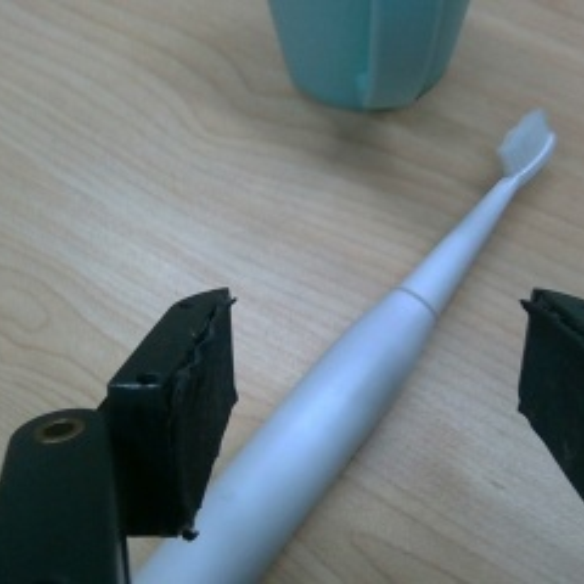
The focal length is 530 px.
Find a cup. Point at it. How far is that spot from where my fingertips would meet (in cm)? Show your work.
Where the fingertips would meet: pixel (374, 322), depth ≈ 11.2 cm
Cup: pixel (373, 42), depth ≈ 13.4 cm
Forward = object depth - fingertip depth = 13.4 - 11.2 = 2.2 cm
Right of the fingertips ≈ 0.2 cm
Down from the fingertips ≈ -7.0 cm
Distance = sqrt(forward^2 + right^2 + down^2) = sqrt(2.2^2 + 0.2^2 + (-7.0)^2) = 7.3 cm
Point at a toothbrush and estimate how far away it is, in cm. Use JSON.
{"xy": [281, 473], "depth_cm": 13.4}
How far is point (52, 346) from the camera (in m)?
0.174
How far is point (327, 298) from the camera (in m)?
0.178
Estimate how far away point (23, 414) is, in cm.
16.5
